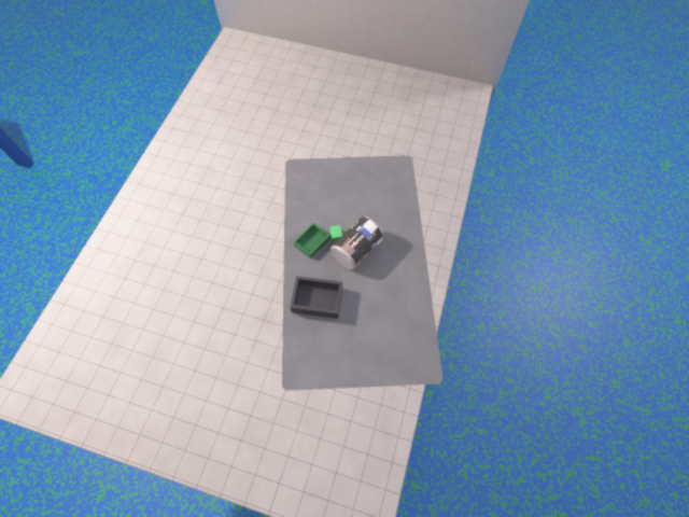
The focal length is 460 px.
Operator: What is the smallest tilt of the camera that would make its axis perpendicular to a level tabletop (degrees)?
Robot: Approximately 27 deg
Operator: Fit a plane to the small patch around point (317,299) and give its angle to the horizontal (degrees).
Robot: Approximately 0 deg
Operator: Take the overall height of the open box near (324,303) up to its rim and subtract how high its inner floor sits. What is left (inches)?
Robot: Approximately 1.1 inches
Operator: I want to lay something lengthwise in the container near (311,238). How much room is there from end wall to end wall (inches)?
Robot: Approximately 2.5 inches
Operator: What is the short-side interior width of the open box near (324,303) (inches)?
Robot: Approximately 2.5 inches
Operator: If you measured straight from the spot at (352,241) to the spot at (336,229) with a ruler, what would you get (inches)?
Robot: Approximately 3.4 inches
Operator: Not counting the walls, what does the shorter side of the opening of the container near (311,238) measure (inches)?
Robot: Approximately 1.8 inches
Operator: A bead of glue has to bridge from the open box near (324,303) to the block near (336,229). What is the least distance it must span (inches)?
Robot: Approximately 4.5 inches
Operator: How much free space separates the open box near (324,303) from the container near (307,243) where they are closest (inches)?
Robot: Approximately 2.5 inches
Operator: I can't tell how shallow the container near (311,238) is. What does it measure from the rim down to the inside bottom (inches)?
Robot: Approximately 0.6 inches
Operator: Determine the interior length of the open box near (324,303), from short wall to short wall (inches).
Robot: Approximately 3.7 inches
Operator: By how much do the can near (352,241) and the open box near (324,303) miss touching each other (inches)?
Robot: Approximately 1.7 inches
